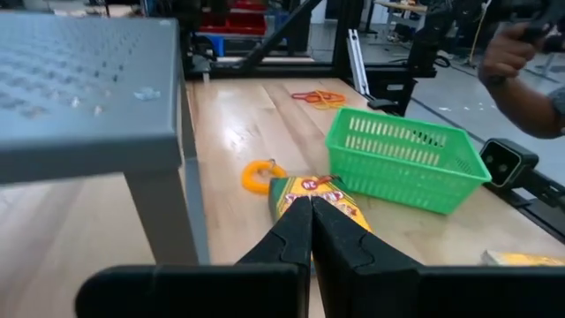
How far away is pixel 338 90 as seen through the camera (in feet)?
1.982

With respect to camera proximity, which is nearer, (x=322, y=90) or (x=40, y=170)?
(x=40, y=170)

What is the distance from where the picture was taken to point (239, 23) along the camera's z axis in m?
3.961

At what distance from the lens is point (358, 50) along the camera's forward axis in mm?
624

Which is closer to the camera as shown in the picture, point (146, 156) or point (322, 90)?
point (146, 156)

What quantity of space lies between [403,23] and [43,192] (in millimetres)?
6123

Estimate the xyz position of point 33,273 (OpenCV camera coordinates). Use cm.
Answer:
(-18.3, 8.2, 20.6)

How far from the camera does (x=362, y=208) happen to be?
0.292m

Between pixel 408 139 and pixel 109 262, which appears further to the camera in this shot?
pixel 408 139

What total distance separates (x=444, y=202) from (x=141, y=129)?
287 millimetres

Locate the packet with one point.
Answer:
(318,190)

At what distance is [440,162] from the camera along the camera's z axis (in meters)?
0.353

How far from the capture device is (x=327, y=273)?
77 millimetres

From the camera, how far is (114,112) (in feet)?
0.284

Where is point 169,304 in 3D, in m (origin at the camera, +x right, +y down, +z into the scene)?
(-0.014, 0.018, 0.036)

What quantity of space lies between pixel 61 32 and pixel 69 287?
171mm

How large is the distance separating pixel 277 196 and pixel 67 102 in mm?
186

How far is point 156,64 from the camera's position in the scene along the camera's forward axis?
132 mm
